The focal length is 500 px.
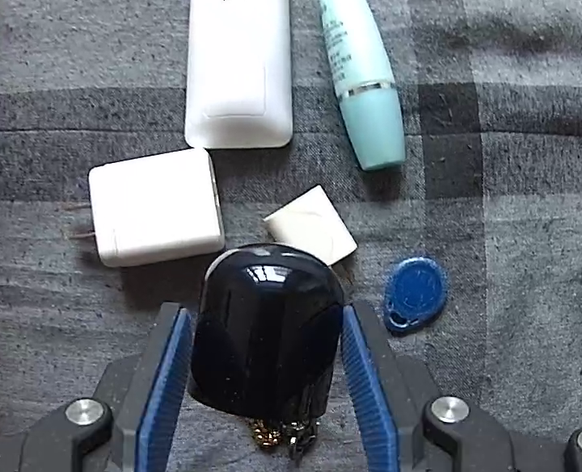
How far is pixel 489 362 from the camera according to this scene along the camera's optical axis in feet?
0.67

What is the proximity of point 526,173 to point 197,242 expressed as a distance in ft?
0.48

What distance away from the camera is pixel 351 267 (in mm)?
209

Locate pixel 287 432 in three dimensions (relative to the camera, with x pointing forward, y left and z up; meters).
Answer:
(0.204, 0.001, -0.085)

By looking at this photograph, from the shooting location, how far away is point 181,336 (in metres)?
0.11

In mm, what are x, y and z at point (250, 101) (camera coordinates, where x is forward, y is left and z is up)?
(197, 16, 54)

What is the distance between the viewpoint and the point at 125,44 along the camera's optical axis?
0.21 m

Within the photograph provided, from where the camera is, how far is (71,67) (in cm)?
20.7

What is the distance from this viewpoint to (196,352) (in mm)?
121

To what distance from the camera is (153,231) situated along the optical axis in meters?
0.19

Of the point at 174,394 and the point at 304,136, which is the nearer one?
the point at 174,394

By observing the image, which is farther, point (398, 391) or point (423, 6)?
point (423, 6)

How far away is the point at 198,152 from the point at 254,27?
0.06 m

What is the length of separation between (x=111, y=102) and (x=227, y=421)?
15.1 centimetres

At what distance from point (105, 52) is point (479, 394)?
23.0cm

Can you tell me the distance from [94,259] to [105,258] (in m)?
0.02

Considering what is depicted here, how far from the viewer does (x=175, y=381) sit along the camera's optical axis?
9.6 cm

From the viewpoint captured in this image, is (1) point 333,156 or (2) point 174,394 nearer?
(2) point 174,394

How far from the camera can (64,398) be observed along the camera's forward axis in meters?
0.20

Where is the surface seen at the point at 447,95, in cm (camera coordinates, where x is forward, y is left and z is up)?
(21.0, -7.1, 6.2)

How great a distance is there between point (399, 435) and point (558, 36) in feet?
0.72
